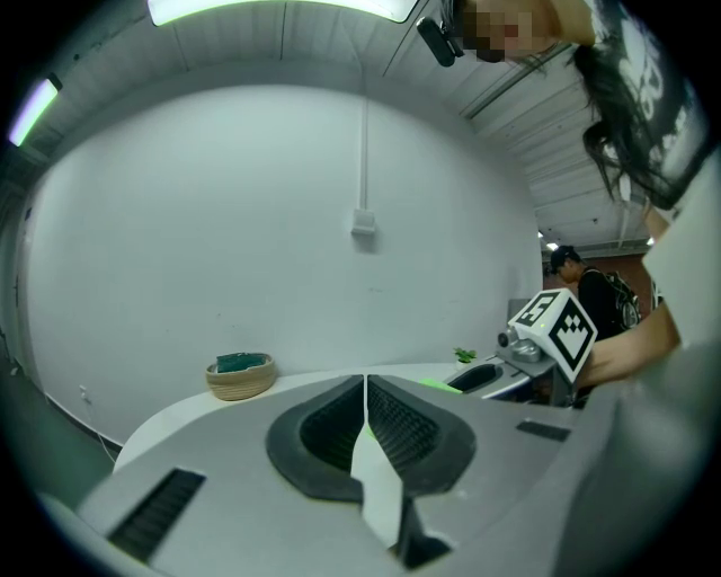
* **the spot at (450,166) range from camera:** 845 mm
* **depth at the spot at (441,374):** 586 mm
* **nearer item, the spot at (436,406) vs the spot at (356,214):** The spot at (436,406)
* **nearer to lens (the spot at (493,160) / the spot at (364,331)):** The spot at (364,331)
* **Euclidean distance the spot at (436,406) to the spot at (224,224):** 762 mm
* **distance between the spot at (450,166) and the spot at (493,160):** 736 mm
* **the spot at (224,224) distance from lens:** 514 mm
